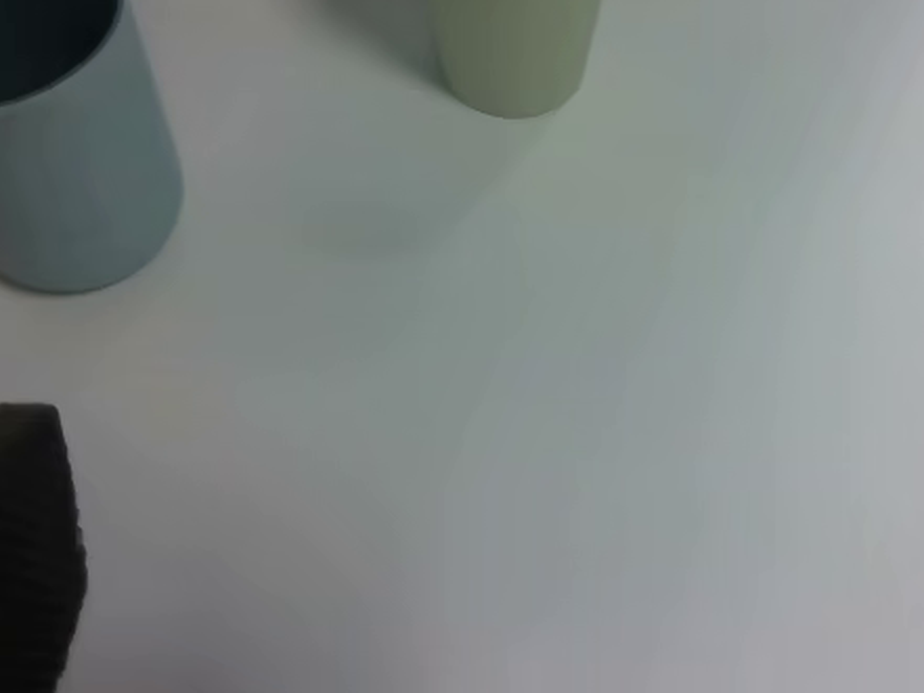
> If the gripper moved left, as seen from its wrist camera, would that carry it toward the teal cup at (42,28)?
yes
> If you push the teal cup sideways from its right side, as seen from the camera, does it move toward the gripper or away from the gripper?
away from the gripper
